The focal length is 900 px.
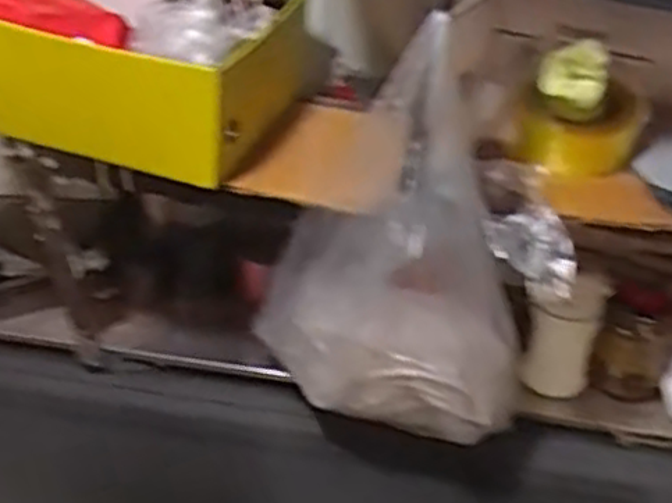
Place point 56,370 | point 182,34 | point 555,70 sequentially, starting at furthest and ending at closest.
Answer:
point 56,370
point 182,34
point 555,70

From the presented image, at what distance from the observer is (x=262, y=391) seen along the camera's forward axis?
99.5 cm

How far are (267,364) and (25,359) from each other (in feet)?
0.92

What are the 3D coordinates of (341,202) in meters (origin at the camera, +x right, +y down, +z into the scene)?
(0.005, -0.045, 0.826)

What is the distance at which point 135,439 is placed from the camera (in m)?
0.93

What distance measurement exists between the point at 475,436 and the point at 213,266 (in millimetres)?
419

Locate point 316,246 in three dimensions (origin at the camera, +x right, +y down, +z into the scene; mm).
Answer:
(-19, -5, 862)

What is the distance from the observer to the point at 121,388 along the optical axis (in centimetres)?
99.9

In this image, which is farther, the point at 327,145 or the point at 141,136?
the point at 141,136

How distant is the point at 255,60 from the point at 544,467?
0.52 metres

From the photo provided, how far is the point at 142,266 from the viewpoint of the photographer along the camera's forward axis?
110.4 centimetres

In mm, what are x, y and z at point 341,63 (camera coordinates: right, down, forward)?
(7, -227, 1083)

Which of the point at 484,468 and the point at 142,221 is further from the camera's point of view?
the point at 142,221

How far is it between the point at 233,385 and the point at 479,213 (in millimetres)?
353

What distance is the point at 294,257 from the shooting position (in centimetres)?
88.6

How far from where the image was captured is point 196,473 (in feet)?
2.97

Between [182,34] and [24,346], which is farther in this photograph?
[24,346]

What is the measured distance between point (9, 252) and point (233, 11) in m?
0.45

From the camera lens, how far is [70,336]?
1.06 meters

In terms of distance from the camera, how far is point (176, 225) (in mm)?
1081

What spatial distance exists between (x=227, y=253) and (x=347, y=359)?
29.6 cm

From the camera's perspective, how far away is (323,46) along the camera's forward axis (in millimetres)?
1072

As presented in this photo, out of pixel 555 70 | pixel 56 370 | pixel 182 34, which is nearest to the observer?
pixel 555 70
